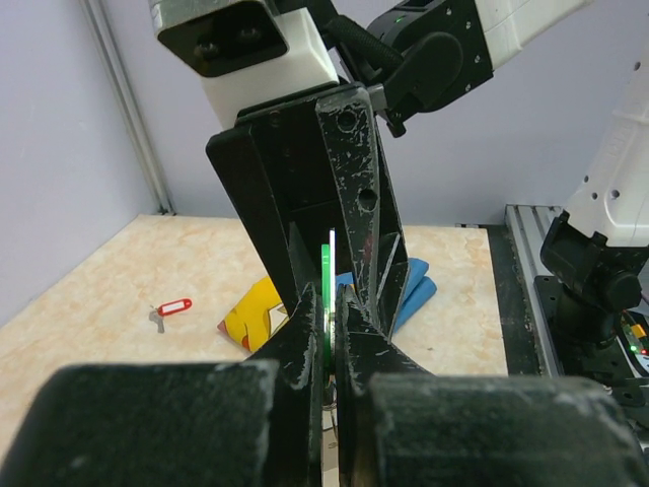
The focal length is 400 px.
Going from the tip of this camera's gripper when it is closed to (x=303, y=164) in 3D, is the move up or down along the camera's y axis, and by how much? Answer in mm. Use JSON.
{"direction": "up", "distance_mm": 53}

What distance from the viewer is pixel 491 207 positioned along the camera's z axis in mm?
738

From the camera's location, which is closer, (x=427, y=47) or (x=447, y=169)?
(x=427, y=47)

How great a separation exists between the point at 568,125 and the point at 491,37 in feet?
1.634

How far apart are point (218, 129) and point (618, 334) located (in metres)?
0.723

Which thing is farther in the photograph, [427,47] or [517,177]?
[517,177]

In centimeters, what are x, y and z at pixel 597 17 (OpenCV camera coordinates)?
(37.6, -31.7, 54.9)

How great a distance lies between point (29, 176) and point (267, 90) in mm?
629

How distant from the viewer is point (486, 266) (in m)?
0.596

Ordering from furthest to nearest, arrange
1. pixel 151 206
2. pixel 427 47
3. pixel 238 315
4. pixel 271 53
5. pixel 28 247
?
pixel 151 206 → pixel 28 247 → pixel 238 315 → pixel 427 47 → pixel 271 53

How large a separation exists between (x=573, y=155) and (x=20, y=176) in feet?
2.907

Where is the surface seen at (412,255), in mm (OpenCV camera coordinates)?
(132, 18, 636)

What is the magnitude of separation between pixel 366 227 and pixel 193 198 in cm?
80.1

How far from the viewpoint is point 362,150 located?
15.7cm

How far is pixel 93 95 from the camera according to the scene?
28.29 inches

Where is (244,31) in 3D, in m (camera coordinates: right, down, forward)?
(-0.031, -0.078, 0.145)

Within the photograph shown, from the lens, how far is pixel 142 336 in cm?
54.1

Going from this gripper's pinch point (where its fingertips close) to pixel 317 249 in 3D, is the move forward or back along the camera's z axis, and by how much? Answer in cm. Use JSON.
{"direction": "forward", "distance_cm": 2.9}

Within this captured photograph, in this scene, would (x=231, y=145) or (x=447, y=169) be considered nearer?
(x=231, y=145)

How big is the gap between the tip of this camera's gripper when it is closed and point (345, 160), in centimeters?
5.4

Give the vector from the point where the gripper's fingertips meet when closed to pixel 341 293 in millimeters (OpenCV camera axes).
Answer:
(3, -2, -13)

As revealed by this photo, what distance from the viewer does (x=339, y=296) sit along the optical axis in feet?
0.432

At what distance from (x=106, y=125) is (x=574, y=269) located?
0.804m

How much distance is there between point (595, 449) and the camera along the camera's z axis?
0.098 feet

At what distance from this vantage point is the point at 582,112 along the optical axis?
0.618 m

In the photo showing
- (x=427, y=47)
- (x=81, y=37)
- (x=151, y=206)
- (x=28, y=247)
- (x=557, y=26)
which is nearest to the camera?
(x=427, y=47)

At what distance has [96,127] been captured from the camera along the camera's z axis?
2.398ft
